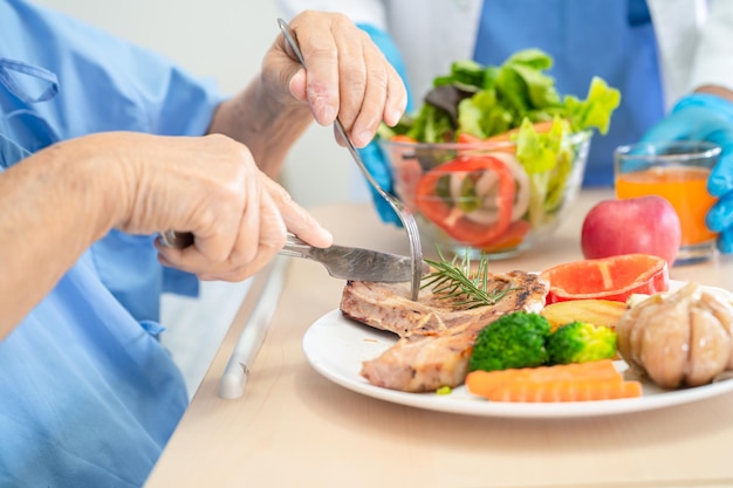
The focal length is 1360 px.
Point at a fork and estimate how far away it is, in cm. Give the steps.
Pixel: (374, 183)
Edges: (280, 19), (418, 290)
Span in pixels = √((418 - 280)² + (290 - 19)²) = 304 px
Actual span ≈ 20.6 cm
Distance from the camera = focal length · actual span / span in pixels = 1360 · 20.6 / 304 = 92.2 cm
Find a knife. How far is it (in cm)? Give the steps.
Pixel: (334, 259)
Edges: (161, 235), (427, 270)
Span in pixels = √((427 - 161)² + (270 - 235)²) = 268 px
Actual span ≈ 17.8 cm
Distance from the camera = focal length · actual span / span in pixels = 1360 · 17.8 / 268 = 90.3 cm
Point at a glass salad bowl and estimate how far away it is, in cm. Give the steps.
Pixel: (487, 191)
Edges: (394, 191), (579, 188)
Span in pixels = √((579 - 394)² + (191 - 188)²) = 185 px
Actual span ≈ 14.6 cm
Distance from the camera = focal length · actual span / span in pixels = 1360 · 14.6 / 185 = 107.3 cm
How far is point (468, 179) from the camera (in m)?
1.056
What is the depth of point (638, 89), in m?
1.374
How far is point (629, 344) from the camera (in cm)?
77.0
